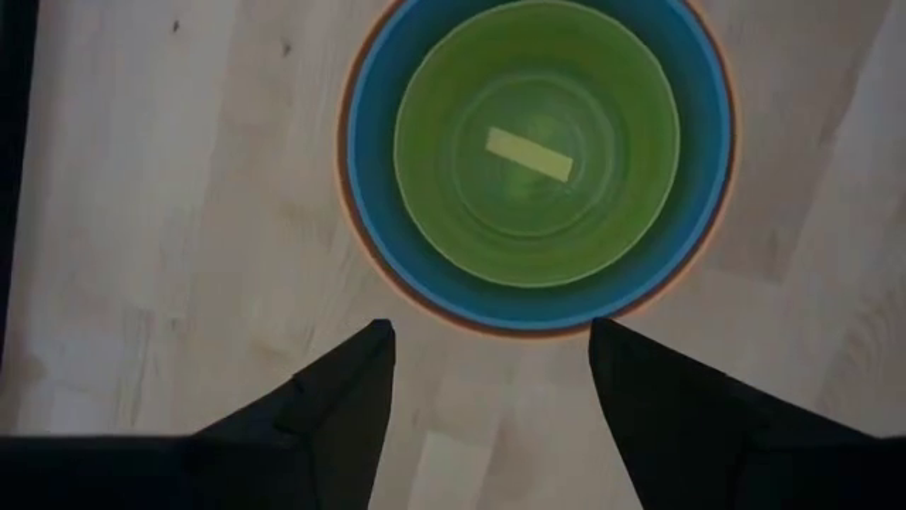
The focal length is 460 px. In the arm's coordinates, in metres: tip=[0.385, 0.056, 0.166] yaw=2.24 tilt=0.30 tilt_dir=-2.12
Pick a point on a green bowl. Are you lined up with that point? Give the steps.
Green bowl: at (538, 142)
Going straight down, the gripper lands at: (503, 290)
Gap right in the image ~ 0.019 m
Gap up in the image ~ 0.072 m
Image right, in the arm's axes = (cos(yaw), sin(yaw)) = (cos(2.24), sin(2.24)) = (-0.620, 0.784)
Image up, in the arm's axes = (-sin(yaw), cos(yaw)) = (-0.784, -0.620)
Move = gap right * image right + gap up * image up = 0.019 * (-0.620, 0.784) + 0.072 * (-0.784, -0.620) = (-0.068, -0.030) m
New position = tip + move = (0.385, 0.056) + (-0.068, -0.030) = (0.317, 0.026) m
Distance to move = sqrt((-0.068)**2 + (-0.030)**2) = 0.074 m
Lined up (within 0.02 m)? 0.074 >= 0.02, so no
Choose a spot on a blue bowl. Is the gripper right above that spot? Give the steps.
Blue bowl: at (377, 169)
Going straight down, the gripper lands at: (503, 290)
Gap right in the image ~ -0.053 m
Gap up in the image ~ 0.052 m
Image right, in the arm's axes = (cos(yaw), sin(yaw)) = (cos(2.24), sin(2.24)) = (-0.620, 0.784)
Image up, in the arm's axes = (-sin(yaw), cos(yaw)) = (-0.784, -0.620)
Move = gap right * image right + gap up * image up = -0.053 * (-0.620, 0.784) + 0.052 * (-0.784, -0.620) = (-0.008, -0.074) m
New position = tip + move = (0.385, 0.056) + (-0.008, -0.074) = (0.377, -0.018) m
Distance to move = sqrt((-0.008)**2 + (-0.074)**2) = 0.074 m
Lined up (within 0.02 m)? 0.074 >= 0.02, so no
